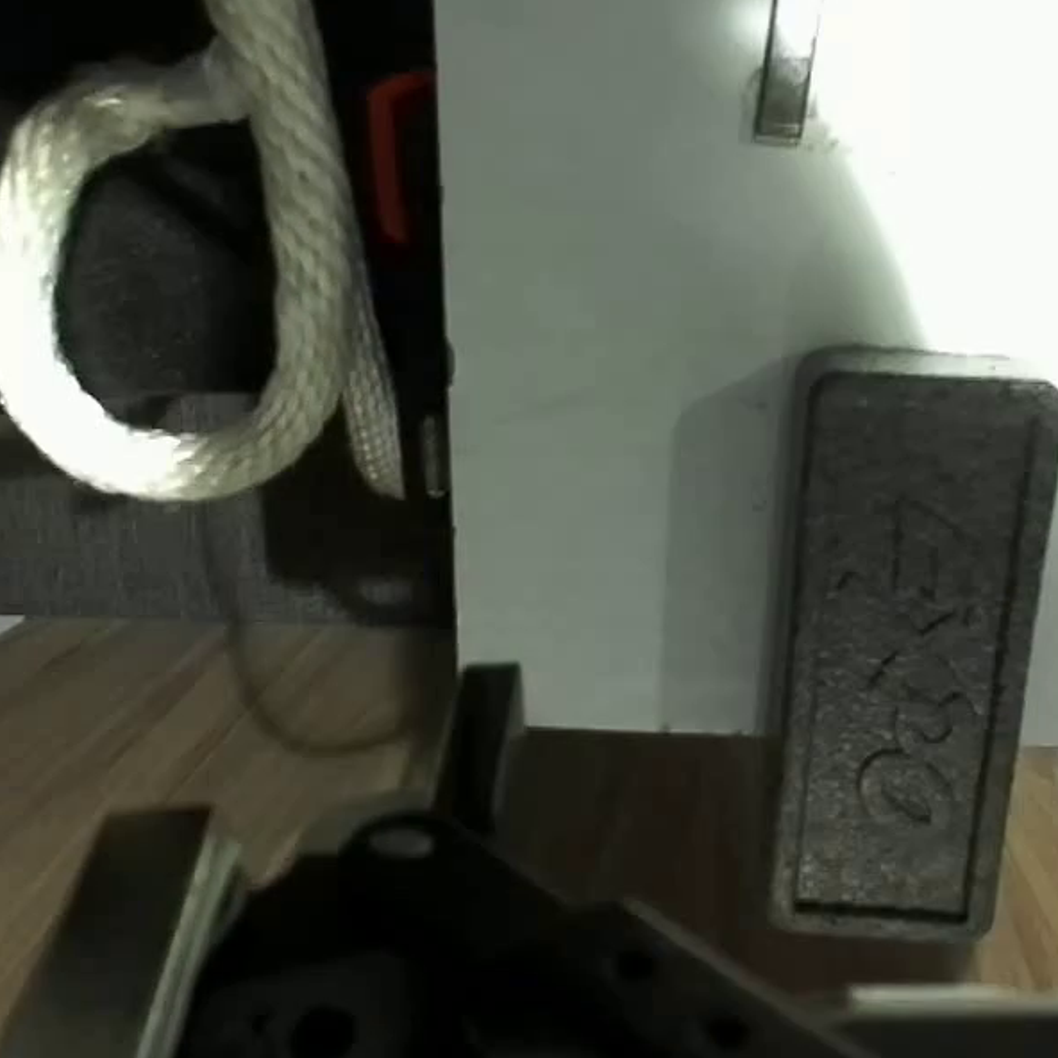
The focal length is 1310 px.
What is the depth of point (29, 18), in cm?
32.1
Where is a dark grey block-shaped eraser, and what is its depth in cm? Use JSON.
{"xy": [926, 426], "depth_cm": 25.4}
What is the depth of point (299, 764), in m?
0.95
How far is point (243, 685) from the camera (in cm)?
110.7
